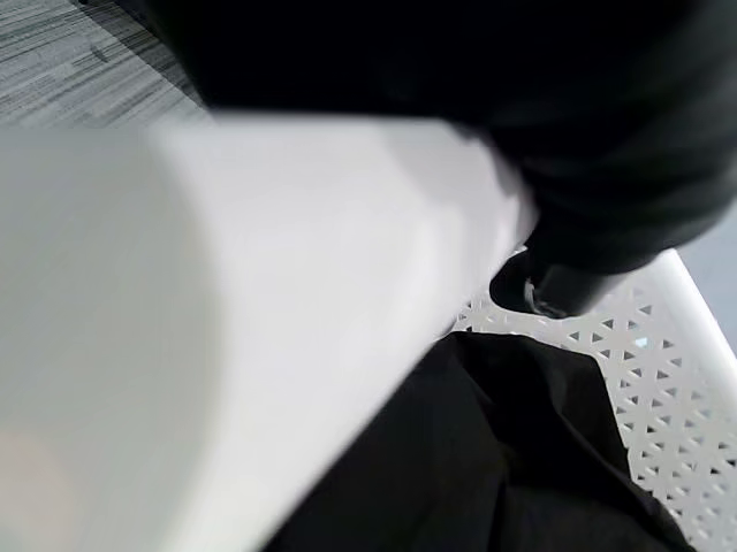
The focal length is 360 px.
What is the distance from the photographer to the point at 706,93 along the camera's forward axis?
0.199 ft

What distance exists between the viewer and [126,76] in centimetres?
90.7

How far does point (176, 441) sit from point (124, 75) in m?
1.20

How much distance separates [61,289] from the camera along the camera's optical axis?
9.9 cm

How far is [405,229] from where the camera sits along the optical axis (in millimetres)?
64

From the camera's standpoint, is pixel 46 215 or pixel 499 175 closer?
pixel 499 175

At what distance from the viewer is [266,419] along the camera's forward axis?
0.199 feet

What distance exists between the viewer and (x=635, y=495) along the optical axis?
132 millimetres

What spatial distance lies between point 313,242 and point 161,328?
26mm

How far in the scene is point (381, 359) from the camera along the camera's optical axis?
103 millimetres

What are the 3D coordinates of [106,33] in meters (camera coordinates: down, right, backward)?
(-0.683, -0.695, -0.912)

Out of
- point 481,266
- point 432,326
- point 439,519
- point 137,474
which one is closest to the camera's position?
point 137,474

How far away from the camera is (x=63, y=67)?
804mm

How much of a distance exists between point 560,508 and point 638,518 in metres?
0.03

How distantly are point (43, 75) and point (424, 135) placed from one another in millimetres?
1079

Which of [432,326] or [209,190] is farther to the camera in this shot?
[432,326]

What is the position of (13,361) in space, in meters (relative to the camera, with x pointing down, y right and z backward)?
(0.010, -0.054, -0.053)

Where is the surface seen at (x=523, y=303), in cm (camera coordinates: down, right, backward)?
(0.2, 5.5, -13.3)

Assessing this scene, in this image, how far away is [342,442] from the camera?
60 millimetres

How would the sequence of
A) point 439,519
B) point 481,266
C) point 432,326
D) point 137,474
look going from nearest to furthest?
point 137,474, point 481,266, point 439,519, point 432,326

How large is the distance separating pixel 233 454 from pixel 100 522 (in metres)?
0.02

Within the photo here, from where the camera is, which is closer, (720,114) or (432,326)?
(720,114)

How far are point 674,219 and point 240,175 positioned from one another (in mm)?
88
